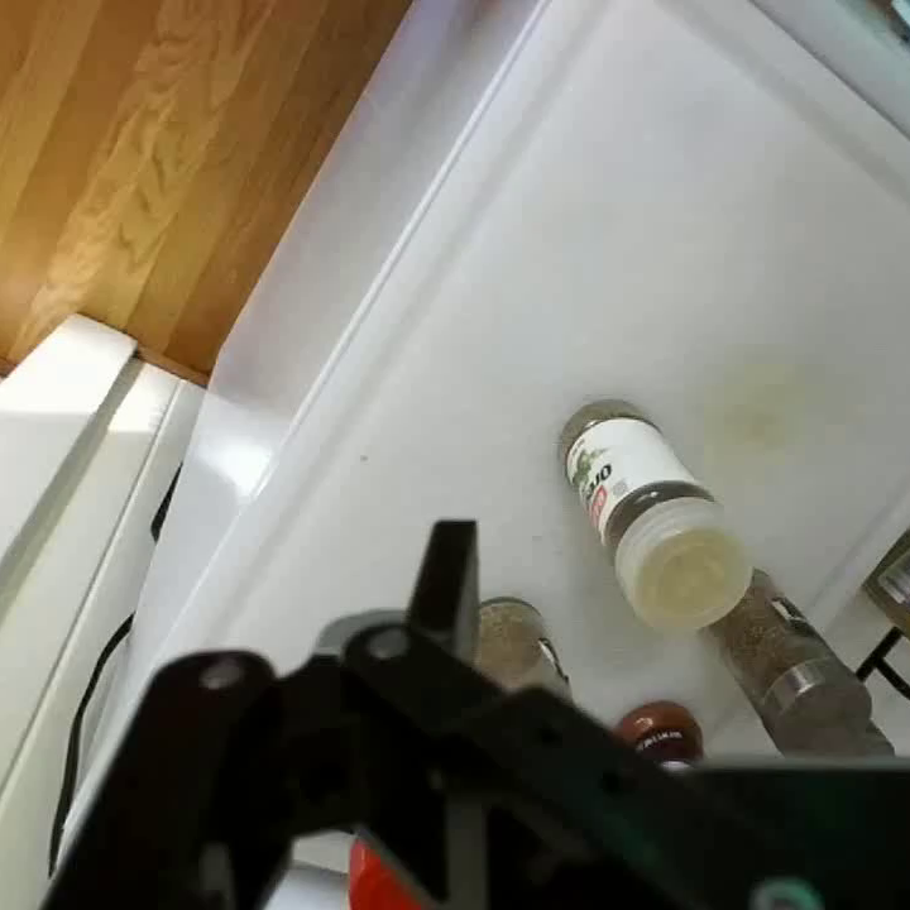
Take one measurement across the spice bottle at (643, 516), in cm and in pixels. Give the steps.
Real size: about 4.1 cm
Edges: (600, 540), (701, 485)
Apparent size = sqrt((701 - 600)^2 + (540 - 485)^2) = 115 px
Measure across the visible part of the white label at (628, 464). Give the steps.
Real size: about 3.9 cm
Edges: (579, 493), (665, 443)
Apparent size = sqrt((665 - 579)^2 + (493 - 443)^2) = 99 px
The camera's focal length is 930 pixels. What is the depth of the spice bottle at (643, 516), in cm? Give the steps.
Depth = focal length * real size / apparent size = 930 * 4.1 / 115 = 33.2 cm
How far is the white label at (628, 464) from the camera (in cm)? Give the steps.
Depth = focal length * real size / apparent size = 930 * 3.9 / 99 = 36.6 cm
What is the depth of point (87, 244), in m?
1.246
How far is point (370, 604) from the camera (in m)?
0.420
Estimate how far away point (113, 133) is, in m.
1.197
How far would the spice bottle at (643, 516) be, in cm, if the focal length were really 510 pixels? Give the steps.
Depth = focal length * real size / apparent size = 510 * 4.1 / 115 = 18.2 cm
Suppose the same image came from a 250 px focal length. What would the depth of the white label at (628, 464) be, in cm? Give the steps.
Depth = focal length * real size / apparent size = 250 * 3.9 / 99 = 9.8 cm
